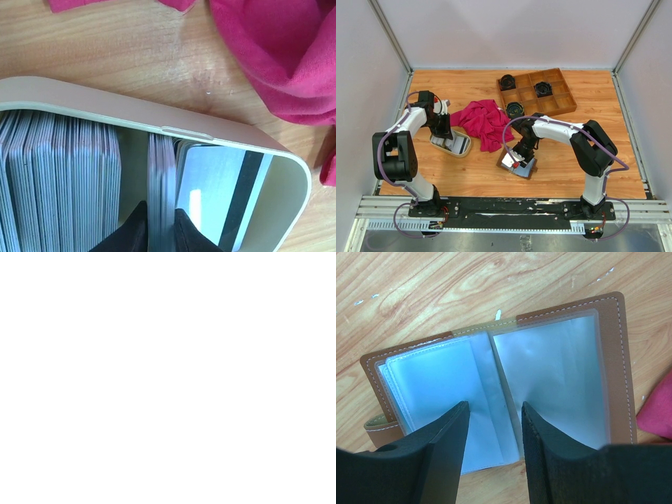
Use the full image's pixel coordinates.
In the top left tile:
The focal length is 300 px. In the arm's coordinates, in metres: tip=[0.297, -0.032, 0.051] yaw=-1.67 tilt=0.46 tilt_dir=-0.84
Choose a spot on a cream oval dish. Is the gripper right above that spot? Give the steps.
Cream oval dish: pixel (72, 95)
Going straight down, the gripper lands at: (149, 182)
Offset right in the image: about -0.035 m
Offset up in the image: about 0.055 m
Image right, in the arm's axes = (cos(yaw), sin(yaw)) = (cos(-1.67), sin(-1.67)) = (-0.099, -0.995)
Image up, in the arm's axes = (-sin(yaw), cos(yaw)) = (0.995, -0.099)
Move = offset right * image right + offset up * image up = -0.035 * (-0.099, -0.995) + 0.055 * (0.995, -0.099) = (0.058, 0.029) m
Goal = tip + move = (0.297, -0.032) + (0.058, 0.029) = (0.355, -0.003) m
Length of the move = sqrt(0.058^2 + 0.029^2) = 0.065 m
Lined up (within 0.02 m)? 0.065 >= 0.02, so no
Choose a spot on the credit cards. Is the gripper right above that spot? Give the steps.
Credit cards: pixel (36, 189)
Going straight down, the gripper lands at: (149, 182)
Offset right in the image: about -0.051 m
Offset up in the image: about 0.032 m (measured in the arm's xy plane; from this camera angle, the point appears below the landing spot)
Image right, in the arm's axes = (cos(yaw), sin(yaw)) = (cos(-1.67), sin(-1.67)) = (-0.099, -0.995)
Image up, in the arm's axes = (-sin(yaw), cos(yaw)) = (0.995, -0.099)
Move = offset right * image right + offset up * image up = -0.051 * (-0.099, -0.995) + 0.032 * (0.995, -0.099) = (0.037, 0.048) m
Goal = tip + move = (0.297, -0.032) + (0.037, 0.048) = (0.334, 0.016) m
Length of the move = sqrt(0.037^2 + 0.048^2) = 0.061 m
Lined up (within 0.02 m)? 0.061 >= 0.02, so no
